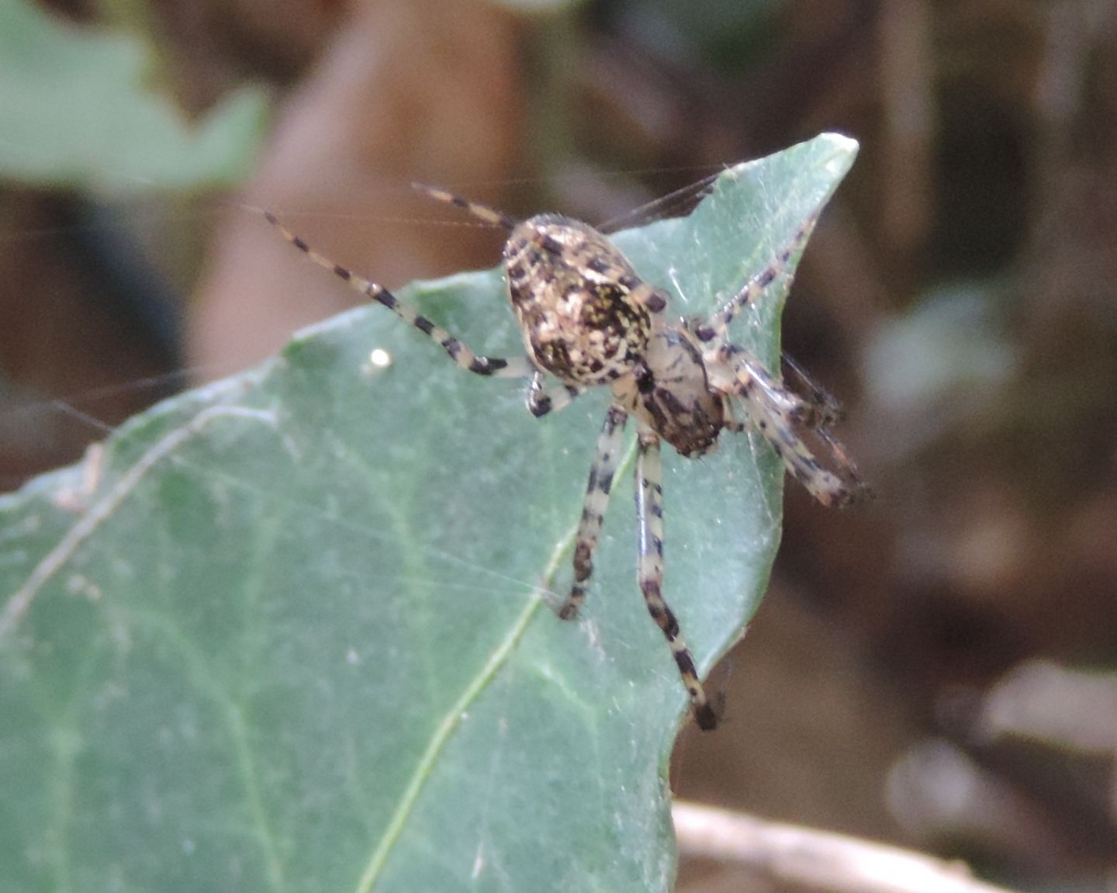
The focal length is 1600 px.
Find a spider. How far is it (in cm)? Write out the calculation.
Pixel: (640, 380)
Endpoints: (416, 183), (828, 505)
Size in the image = √((828 - 416)² + (505 - 183)²) = 523 px
True size ≈ 1.2 cm
Depth = focal length · true size / size in the image = 1600 · 1.2 / 523 = 3.7 cm
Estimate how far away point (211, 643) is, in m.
0.03
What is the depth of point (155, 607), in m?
0.03
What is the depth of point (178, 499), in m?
0.03
